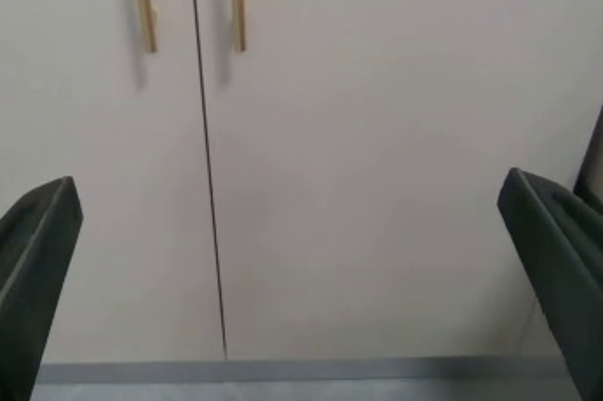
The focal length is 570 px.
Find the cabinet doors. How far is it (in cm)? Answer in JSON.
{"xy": [391, 89], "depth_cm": 57.6}
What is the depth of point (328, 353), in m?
0.823
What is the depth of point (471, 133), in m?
0.609
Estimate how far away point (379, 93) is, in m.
0.578
